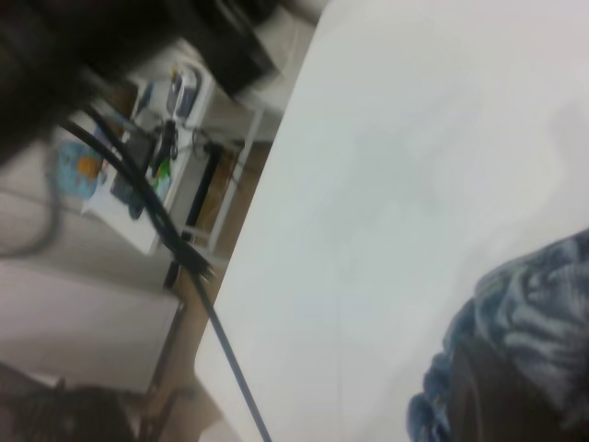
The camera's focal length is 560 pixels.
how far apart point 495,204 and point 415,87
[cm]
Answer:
Approximately 18.8cm
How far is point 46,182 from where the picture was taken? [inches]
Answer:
Approximately 113.3in
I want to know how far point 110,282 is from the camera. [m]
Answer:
Approximately 2.841m
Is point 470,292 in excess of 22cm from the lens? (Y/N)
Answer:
Y
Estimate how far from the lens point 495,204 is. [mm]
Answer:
Approximately 450mm
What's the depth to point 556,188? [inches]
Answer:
Approximately 16.1in
